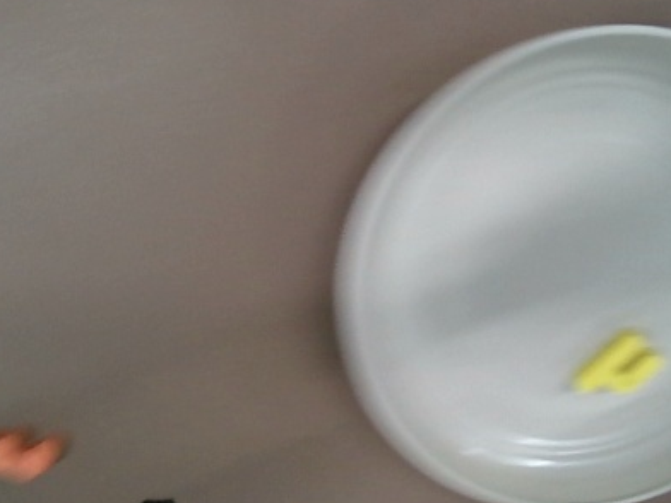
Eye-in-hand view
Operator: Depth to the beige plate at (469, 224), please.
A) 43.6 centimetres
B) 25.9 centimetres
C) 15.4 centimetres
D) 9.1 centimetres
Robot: B
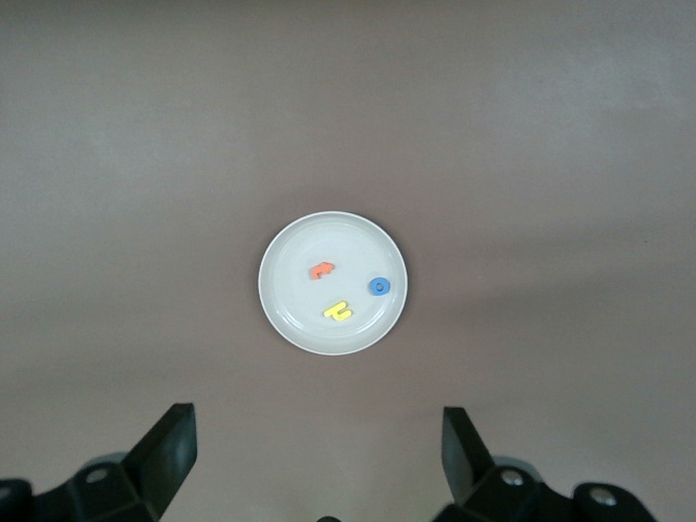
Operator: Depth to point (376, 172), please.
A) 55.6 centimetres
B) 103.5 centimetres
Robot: A
